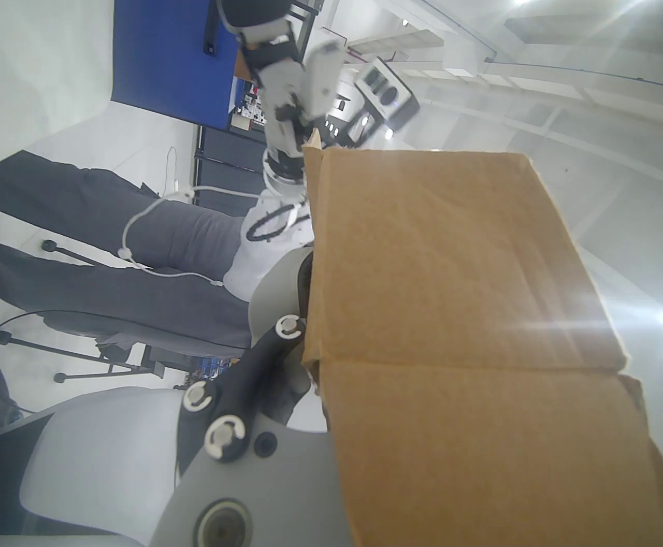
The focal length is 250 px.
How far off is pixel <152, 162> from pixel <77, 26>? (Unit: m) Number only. 2.46
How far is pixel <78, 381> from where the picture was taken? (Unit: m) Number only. 1.43
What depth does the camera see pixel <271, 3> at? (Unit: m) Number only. 0.19
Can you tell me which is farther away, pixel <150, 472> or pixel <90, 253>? pixel <90, 253>
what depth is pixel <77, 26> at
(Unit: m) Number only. 0.27
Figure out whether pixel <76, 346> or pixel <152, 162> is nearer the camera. pixel <76, 346>
